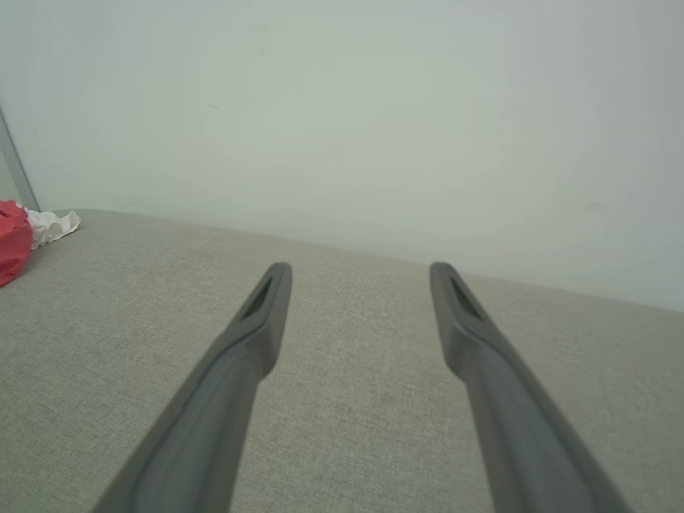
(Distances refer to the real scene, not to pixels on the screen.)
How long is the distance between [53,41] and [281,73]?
1.666 feet

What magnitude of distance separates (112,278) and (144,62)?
46.0 cm

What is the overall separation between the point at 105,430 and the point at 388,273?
0.306m

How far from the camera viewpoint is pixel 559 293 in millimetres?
412

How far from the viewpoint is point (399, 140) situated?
0.546m

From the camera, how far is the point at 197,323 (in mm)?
331

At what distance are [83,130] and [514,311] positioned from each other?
0.901 meters

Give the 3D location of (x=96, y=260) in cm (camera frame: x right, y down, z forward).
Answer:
(-30.2, 0.5, 43.3)

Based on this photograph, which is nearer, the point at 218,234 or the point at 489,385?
the point at 489,385

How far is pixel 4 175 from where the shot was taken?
845mm

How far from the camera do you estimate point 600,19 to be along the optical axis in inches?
15.78

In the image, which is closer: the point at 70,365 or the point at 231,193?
the point at 70,365

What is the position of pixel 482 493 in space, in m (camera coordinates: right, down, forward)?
(0.086, 0.145, 0.205)

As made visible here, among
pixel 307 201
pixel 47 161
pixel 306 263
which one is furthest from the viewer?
pixel 47 161

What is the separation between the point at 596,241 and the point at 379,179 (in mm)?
353

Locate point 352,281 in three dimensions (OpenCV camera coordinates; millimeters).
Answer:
(12, 29, 403)

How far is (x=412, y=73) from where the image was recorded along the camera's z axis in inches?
19.62

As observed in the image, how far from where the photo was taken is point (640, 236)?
488 millimetres

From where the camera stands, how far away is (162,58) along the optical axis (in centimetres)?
61.8

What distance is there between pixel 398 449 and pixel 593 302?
1.047ft

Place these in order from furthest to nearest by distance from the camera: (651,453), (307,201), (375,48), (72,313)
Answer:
(307,201) > (375,48) > (72,313) > (651,453)

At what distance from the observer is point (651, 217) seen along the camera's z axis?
18.63 inches

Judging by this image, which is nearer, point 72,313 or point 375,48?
point 72,313
